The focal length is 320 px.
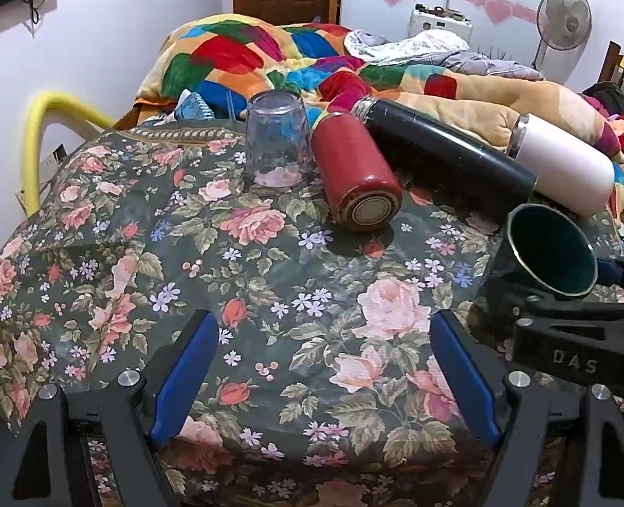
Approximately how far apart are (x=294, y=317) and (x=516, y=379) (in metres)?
0.174

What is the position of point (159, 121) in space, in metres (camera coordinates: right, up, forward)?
(-0.345, 0.287, 0.603)

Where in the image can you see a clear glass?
[277, 138]

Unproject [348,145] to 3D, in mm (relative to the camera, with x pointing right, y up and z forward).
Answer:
(31, 92, 260)

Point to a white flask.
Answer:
(563,161)

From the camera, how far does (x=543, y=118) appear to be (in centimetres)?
53.0

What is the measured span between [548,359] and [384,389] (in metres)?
0.116

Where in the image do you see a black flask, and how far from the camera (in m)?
[447, 151], 0.270 m

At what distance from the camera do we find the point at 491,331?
0.210 m

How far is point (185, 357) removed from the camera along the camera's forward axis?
86mm

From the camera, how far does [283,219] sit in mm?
289

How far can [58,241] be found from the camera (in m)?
0.299

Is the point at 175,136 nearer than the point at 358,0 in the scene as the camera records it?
Yes

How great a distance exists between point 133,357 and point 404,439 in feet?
0.652

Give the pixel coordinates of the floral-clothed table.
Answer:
[169, 259]

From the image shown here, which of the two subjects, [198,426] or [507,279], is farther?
[198,426]

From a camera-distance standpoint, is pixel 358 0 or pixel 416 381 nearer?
pixel 416 381

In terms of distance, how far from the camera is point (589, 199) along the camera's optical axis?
0.251m

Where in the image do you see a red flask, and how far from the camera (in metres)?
(357, 171), 0.240 metres

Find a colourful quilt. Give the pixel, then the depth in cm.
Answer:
(272, 53), 72.6 cm

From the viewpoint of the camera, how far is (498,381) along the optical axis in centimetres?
7.1

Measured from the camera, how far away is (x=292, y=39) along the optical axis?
80.9cm

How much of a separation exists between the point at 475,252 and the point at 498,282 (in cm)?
10.8
